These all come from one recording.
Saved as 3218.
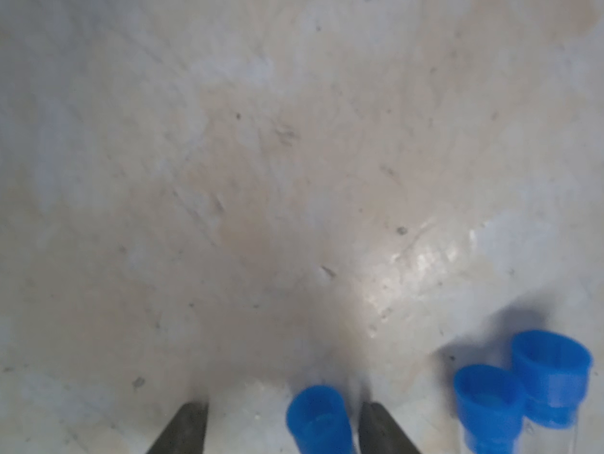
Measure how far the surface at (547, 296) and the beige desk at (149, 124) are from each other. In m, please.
Roughly 0.103 m.

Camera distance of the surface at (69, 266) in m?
Roughly 0.069 m.

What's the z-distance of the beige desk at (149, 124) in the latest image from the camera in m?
Roughly 0.064 m.

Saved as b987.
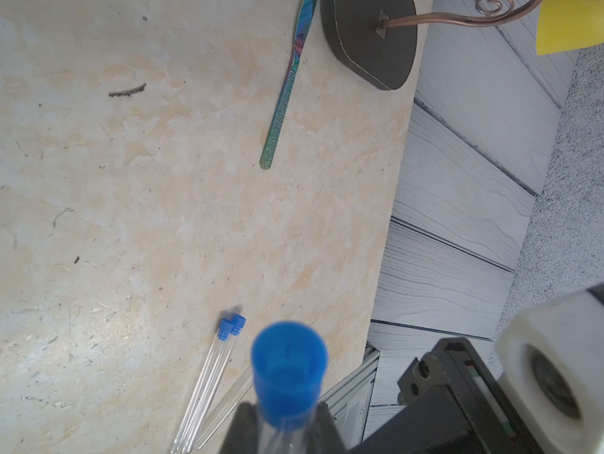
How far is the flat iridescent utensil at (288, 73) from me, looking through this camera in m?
Roughly 0.348 m.

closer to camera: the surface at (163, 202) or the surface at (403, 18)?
The surface at (163, 202).

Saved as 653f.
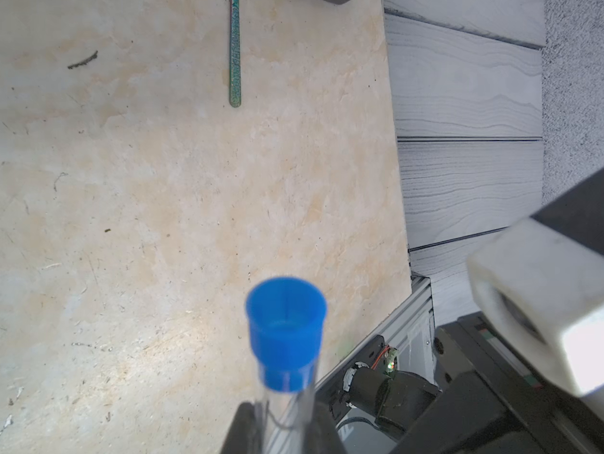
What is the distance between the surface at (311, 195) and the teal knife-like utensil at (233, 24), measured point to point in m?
Roughly 0.227 m.

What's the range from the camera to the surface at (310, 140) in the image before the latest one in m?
Roughly 0.407 m.

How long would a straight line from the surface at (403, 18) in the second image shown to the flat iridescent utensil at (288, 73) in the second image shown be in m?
Roughly 0.180 m.

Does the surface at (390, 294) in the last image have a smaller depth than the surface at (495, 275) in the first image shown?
No.

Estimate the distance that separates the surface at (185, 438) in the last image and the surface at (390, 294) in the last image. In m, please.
Roughly 0.440 m.

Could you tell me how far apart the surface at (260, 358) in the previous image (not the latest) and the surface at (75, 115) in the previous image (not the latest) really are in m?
Roughly 0.222 m.

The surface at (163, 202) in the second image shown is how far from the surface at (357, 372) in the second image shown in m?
Roughly 0.596 m.

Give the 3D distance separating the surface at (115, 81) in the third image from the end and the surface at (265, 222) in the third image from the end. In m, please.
Roughly 0.040 m.

